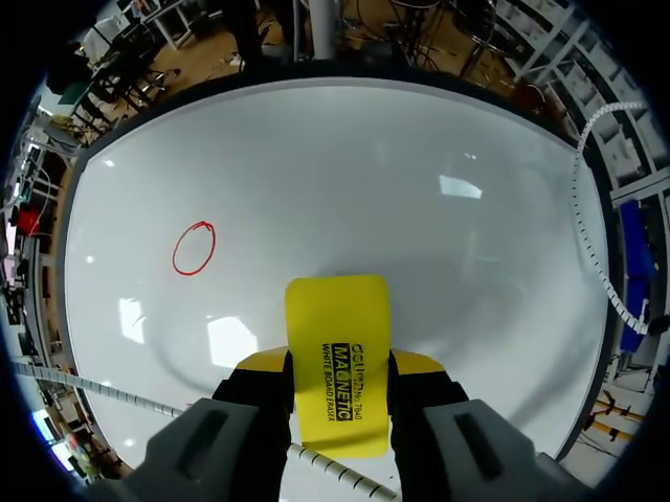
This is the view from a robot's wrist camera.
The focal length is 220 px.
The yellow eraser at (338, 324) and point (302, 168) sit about 11.0 cm from each other.
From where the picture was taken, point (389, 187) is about 14.5 cm away.
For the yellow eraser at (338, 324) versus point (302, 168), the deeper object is point (302, 168).
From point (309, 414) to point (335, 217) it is 11.7 cm.
